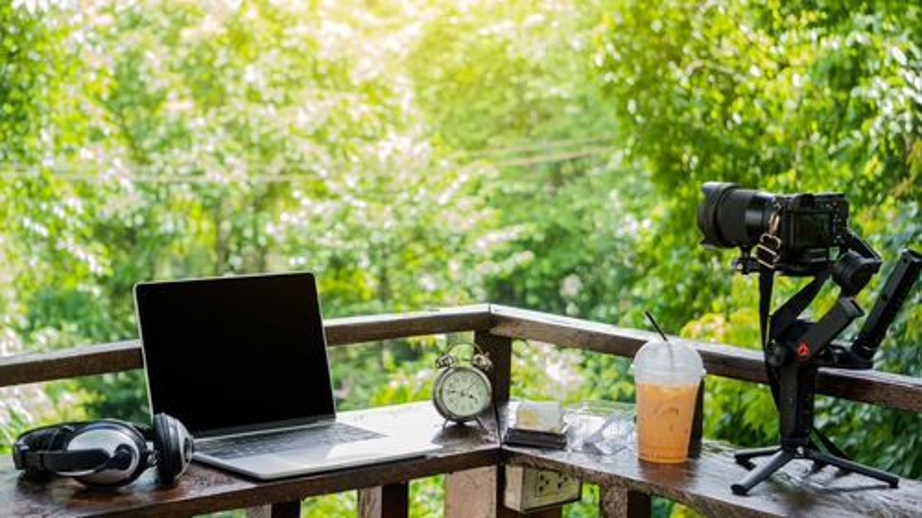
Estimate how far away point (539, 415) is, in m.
1.87
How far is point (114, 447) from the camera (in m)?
1.48
